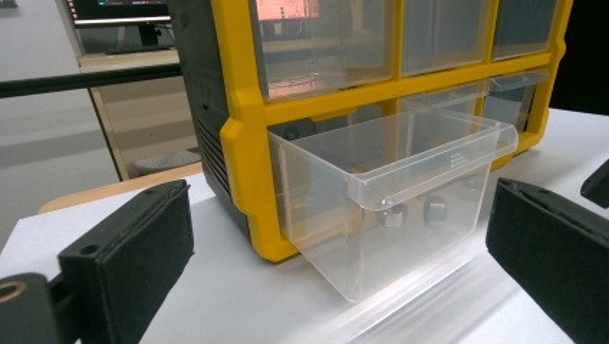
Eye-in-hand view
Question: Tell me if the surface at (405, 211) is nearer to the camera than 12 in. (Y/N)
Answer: Y

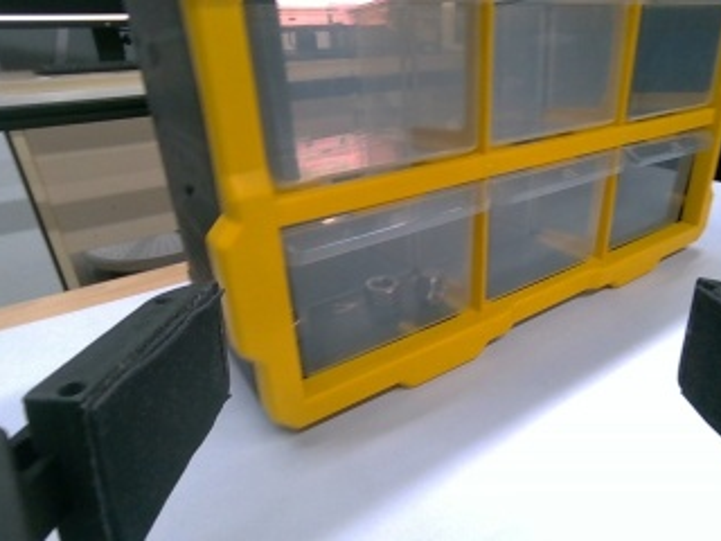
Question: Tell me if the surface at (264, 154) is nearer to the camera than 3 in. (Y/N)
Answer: N

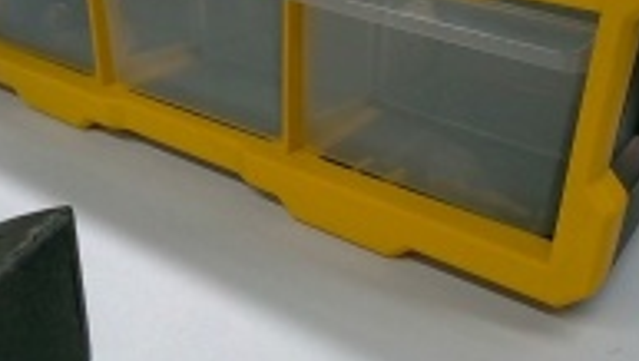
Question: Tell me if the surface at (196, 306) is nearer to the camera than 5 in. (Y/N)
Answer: N

